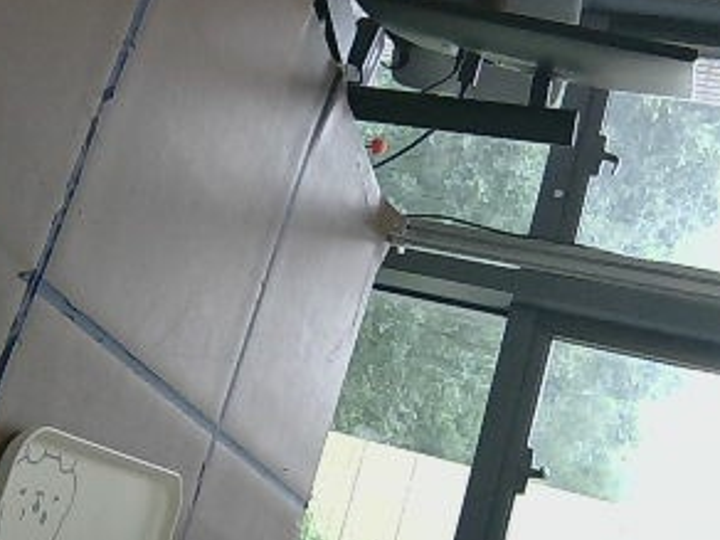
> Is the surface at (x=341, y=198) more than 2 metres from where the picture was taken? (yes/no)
No
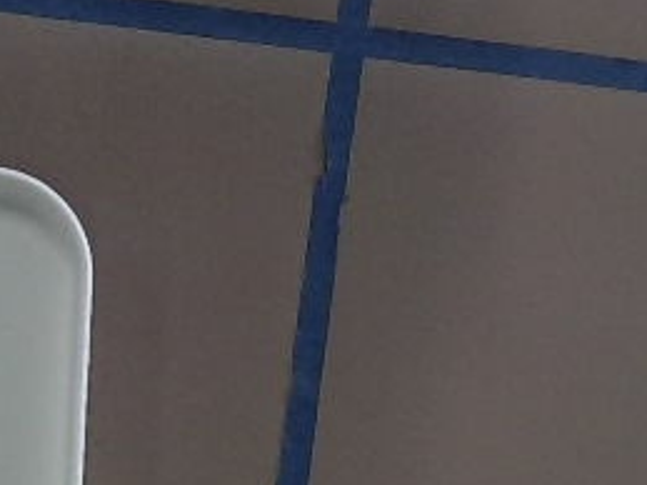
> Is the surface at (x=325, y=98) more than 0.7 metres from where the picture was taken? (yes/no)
No
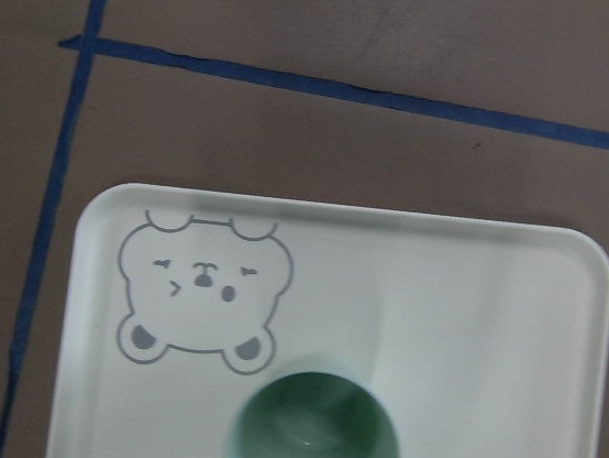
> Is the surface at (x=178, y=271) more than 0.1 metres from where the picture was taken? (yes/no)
Yes
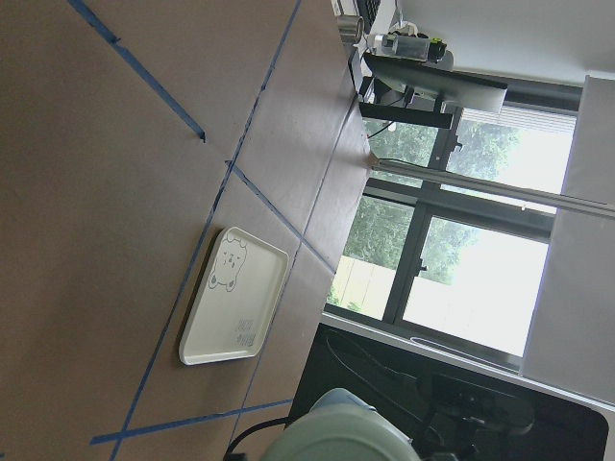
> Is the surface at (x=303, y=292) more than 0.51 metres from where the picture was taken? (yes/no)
Yes
